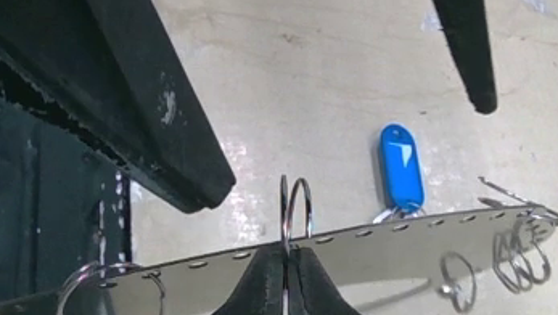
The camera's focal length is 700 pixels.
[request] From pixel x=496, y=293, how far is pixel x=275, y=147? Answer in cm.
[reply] About 13.2cm.
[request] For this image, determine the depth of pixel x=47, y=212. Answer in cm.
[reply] About 33.7cm.
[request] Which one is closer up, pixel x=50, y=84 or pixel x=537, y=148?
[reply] Pixel x=50, y=84.
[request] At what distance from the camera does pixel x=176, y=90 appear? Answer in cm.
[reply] About 14.6cm.
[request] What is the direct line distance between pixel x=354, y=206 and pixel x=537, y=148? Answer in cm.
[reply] About 11.1cm.
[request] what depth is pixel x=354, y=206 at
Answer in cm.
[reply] About 35.6cm.
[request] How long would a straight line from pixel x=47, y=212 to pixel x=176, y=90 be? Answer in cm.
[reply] About 21.4cm.
